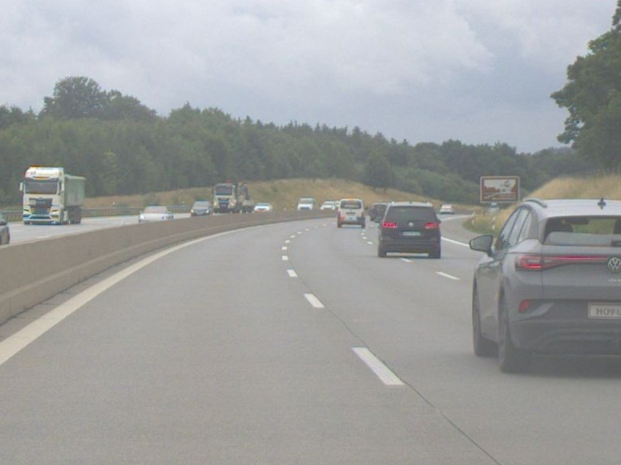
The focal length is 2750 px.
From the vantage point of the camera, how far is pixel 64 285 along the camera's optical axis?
4135 cm

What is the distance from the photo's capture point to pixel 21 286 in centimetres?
3451

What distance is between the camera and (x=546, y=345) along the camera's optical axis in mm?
23452

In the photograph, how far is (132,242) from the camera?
211ft

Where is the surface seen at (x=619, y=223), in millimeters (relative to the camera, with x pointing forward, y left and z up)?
(23197, -2597, 72)

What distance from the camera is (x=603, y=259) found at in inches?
903

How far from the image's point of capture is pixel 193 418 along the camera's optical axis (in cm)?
1941

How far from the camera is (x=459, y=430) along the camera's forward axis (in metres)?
18.8

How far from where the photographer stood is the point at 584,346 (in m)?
23.0

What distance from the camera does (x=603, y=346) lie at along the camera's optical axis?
2294 cm
